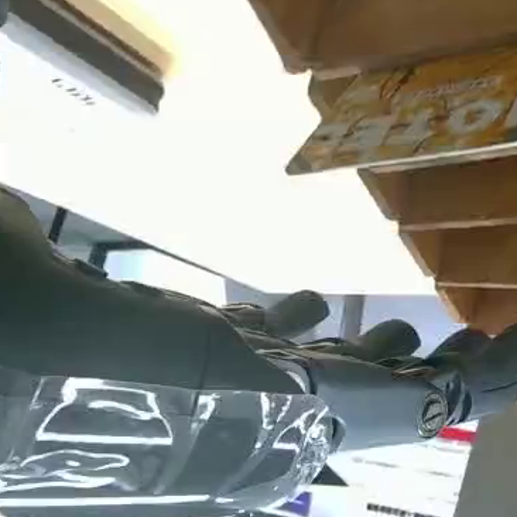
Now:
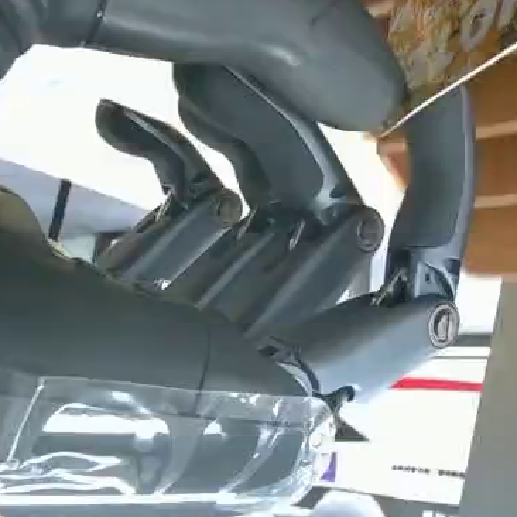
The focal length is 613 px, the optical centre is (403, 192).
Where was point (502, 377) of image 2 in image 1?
[486, 475]
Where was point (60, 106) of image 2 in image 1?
[70, 146]
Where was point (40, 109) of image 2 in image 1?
[51, 146]
